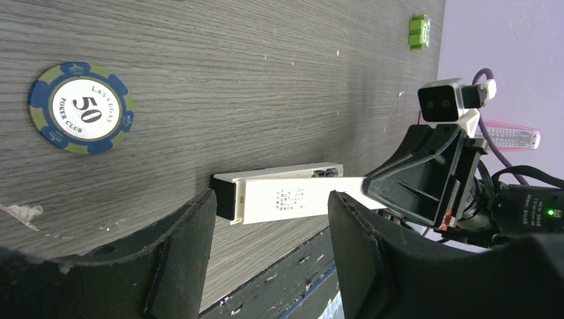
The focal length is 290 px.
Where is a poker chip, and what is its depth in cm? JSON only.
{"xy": [81, 101], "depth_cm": 12.3}
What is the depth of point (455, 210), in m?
0.266
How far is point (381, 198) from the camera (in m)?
0.244
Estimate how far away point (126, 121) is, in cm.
14.0
